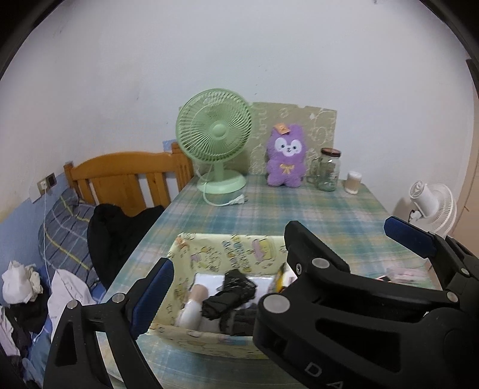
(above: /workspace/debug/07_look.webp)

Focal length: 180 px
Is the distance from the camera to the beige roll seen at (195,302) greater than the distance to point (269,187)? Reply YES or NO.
NO
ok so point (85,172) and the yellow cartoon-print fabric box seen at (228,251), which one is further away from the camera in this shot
point (85,172)
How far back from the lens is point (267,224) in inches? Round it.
18
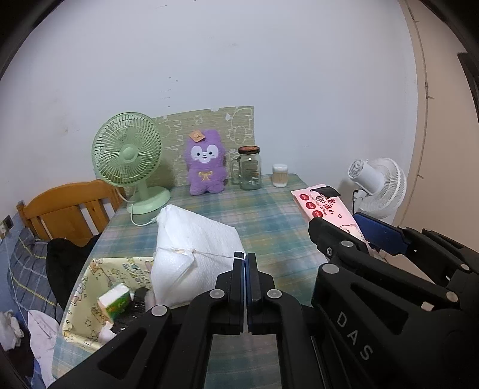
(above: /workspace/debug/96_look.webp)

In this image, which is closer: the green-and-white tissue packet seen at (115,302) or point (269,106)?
green-and-white tissue packet seen at (115,302)
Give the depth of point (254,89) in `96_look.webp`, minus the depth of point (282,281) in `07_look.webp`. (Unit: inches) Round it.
14
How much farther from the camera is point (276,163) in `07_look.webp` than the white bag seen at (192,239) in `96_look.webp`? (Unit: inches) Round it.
19
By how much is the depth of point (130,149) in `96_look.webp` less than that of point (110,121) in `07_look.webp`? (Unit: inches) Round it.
9
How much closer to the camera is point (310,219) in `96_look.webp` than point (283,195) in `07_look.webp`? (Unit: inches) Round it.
17
